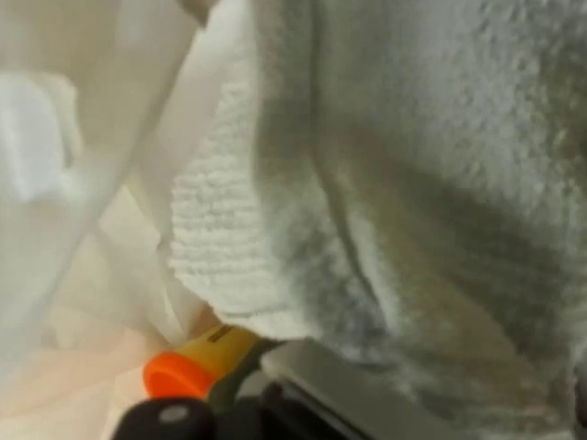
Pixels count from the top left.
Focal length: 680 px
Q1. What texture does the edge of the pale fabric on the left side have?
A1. It has a ribbed texture with raised parallel lines.

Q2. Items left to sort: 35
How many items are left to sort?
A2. There are 35 items left to sort.

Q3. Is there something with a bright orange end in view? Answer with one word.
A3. Yes

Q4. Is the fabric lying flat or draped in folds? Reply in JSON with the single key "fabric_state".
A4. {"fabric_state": "draped in folds"}

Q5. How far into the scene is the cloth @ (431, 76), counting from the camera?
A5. 0.148 m or so.

